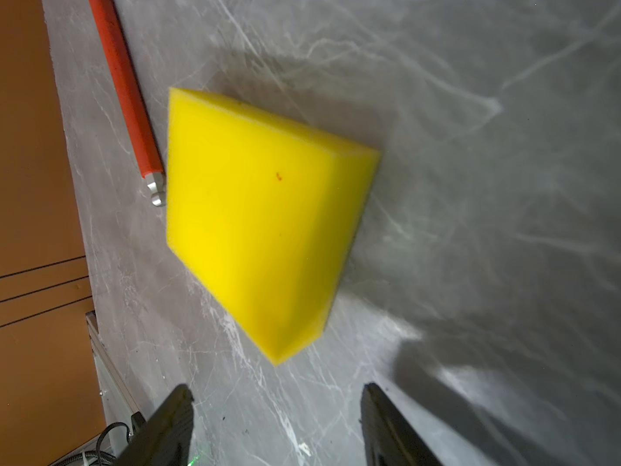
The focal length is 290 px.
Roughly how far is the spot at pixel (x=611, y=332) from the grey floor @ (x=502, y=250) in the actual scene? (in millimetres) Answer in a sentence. I get 24 millimetres.
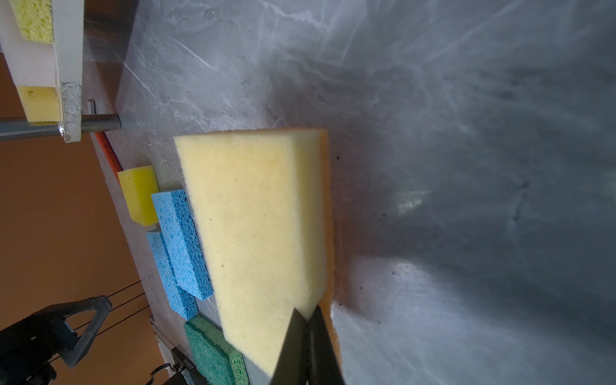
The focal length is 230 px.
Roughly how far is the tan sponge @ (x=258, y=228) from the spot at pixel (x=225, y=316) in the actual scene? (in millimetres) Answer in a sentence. I get 71 millimetres.
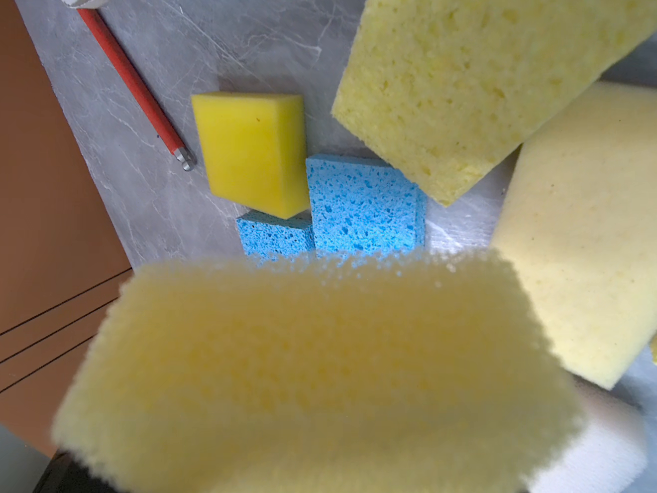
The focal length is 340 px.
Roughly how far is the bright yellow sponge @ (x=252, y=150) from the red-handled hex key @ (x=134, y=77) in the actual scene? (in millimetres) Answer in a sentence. I get 168 millimetres.
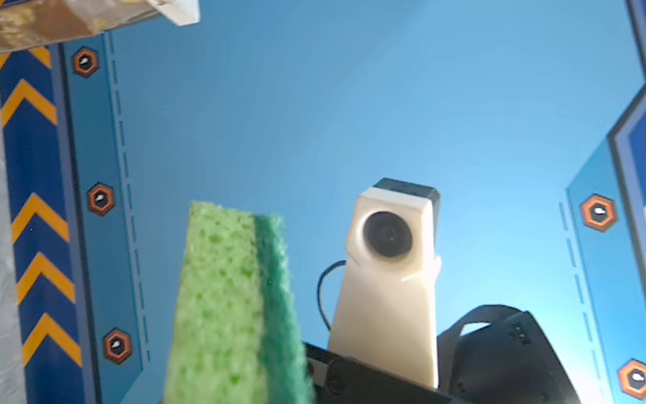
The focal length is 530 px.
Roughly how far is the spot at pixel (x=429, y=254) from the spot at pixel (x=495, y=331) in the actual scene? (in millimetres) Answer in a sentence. I get 97 millimetres.
